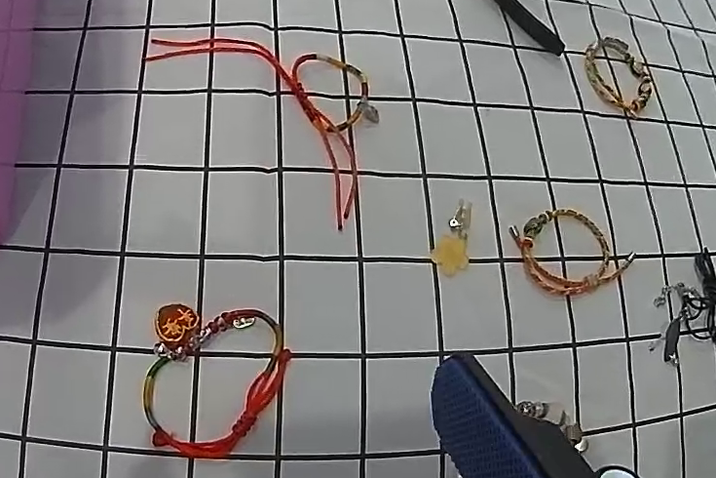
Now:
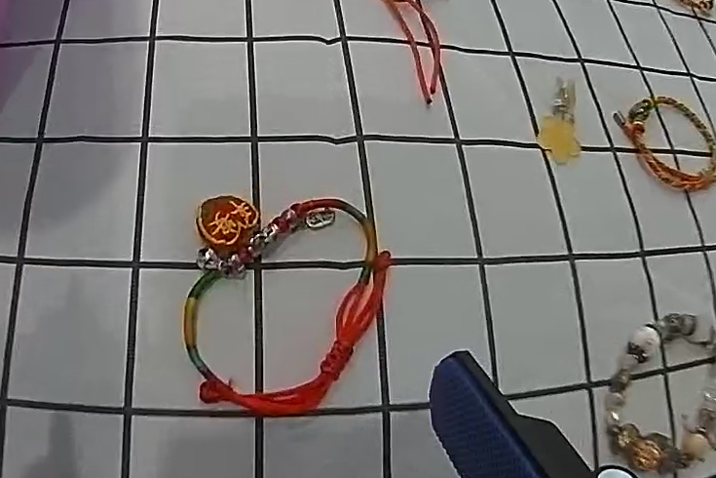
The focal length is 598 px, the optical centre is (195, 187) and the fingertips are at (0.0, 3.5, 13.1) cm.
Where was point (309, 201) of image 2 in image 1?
[235, 310]
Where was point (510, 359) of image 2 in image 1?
[378, 428]
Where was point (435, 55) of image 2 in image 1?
[354, 182]
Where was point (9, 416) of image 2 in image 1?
[27, 449]
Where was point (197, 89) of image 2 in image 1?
[162, 213]
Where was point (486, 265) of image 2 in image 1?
[367, 359]
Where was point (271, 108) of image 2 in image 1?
[216, 231]
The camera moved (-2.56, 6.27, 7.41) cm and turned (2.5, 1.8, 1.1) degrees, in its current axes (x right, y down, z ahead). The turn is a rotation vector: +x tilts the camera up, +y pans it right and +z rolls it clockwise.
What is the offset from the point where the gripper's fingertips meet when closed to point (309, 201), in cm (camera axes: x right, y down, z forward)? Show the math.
In image 1: (235, 310)
Lens distortion: small
Without the rotation = (235, 310) rotated by (-2.5, -1.8, -1.1) degrees = (219, 337)
Parallax in y = 337 - 201 = 136 px
Pixels from centre = 337 - 187 = 150 px
Depth = (focal length * move down - pixels from centre * move ahead) / parallax = (598 * 6.27 - 150 * 7.41) / 136 = (3749.46 - 1111.5) / 136 = 2637.96 / 136 = 19.4 cm
Right of the camera = (x - centre x) * depth / focal length = (309 - 195) * 19.4 / 598 = 3.7 cm
Down from the camera = (y - centre y) * depth / focal length = (201 - 187) * 19.4 / 598 = 0.5 cm
From the fingertips = (right, down, depth) - fingertips = (3.7, 0.5, 19.4) - (0.0, 3.5, 13.1) = (3.7, -3.0, 6.3) cm
If I closed now, would that point be between the fingertips? no
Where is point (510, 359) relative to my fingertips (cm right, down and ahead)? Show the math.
In image 1: (378, 428)
Lens distortion: too large to triangulate
Depth by eye ~ 17.0 cm
Right of the camera ~ 10.3 cm
Down from the camera ~ 5.6 cm
From the fingertips = (right, down, depth) - fingertips = (10.3, 5.6, 17.0) - (0.0, 3.5, 13.1) = (10.3, 2.1, 3.9) cm
If I closed now, would that point be between the fingertips? no
